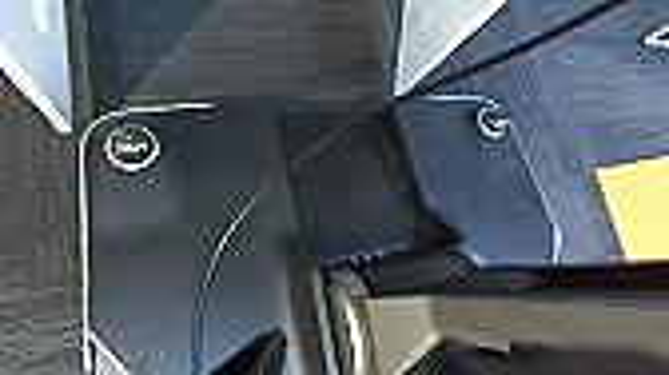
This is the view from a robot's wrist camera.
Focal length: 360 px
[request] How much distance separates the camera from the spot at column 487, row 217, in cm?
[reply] I'd estimate 55.6 centimetres.
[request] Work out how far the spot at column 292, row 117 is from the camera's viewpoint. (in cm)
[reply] 56.4 centimetres.
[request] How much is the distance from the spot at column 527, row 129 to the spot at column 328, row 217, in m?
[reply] Estimated: 0.849 metres.
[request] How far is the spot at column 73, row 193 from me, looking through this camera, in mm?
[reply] About 624 millimetres.
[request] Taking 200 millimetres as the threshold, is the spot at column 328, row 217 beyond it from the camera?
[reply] yes
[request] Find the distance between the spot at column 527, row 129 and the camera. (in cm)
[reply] About 106.4 centimetres.
